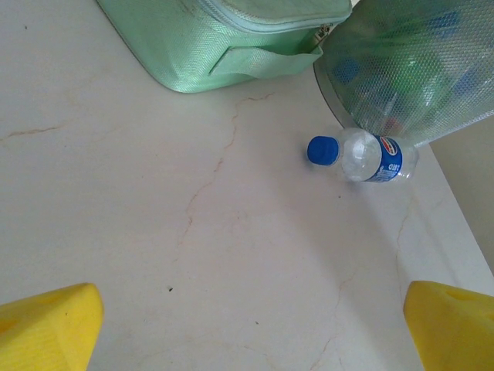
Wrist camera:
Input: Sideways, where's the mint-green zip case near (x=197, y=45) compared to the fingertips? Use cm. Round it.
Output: 4 cm to the left or so.
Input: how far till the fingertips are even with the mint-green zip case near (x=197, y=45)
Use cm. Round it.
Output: 18 cm in the pointing direction.
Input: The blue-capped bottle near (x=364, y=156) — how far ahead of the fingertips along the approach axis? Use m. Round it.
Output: 0.24 m in the pointing direction.
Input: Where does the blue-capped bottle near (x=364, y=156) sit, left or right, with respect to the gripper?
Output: Right, as far as I can tell.
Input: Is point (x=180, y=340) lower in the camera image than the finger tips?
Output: Yes.
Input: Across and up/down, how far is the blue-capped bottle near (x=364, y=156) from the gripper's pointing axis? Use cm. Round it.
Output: The gripper should go 12 cm to the right and 4 cm down.
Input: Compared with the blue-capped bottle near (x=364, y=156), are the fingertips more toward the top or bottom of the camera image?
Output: The fingertips are closer to the bottom edge than the blue-capped bottle near (x=364, y=156).
